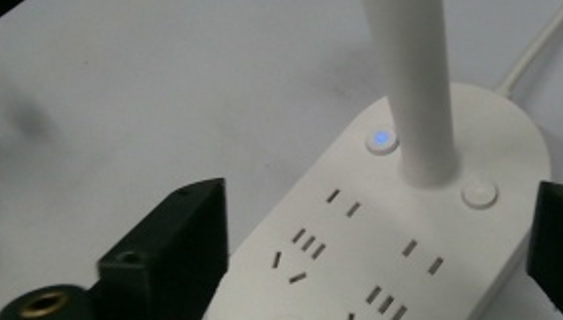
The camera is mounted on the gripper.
Point to a lit blue button, then give the depth in centimetres.
Answer:
(380, 141), 21 centimeters
whats closer to the camera point (538, 303) or point (234, 173)
Answer in a sentence.
Answer:
Looking at point (538, 303) and point (234, 173), the camera sits closer to point (538, 303).
From where this photo was taken, how far away is the plain white button? Round it. Answer in a sentence.
Answer:
The plain white button has a depth from the camera of 17 centimeters.
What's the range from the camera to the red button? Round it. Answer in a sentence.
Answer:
I can't tell, because I don't see any red button.
How much depth separates point (308, 139) from point (202, 79)? Round it. Answer in a sentence.
Answer:
Point (202, 79) is farther from the camera than point (308, 139) by 7 centimeters.
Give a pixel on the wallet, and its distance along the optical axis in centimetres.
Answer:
I can't tell, because I don't see any wallet.
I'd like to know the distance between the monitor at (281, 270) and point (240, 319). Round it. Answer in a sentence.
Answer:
No monitor in view, so I can't say.
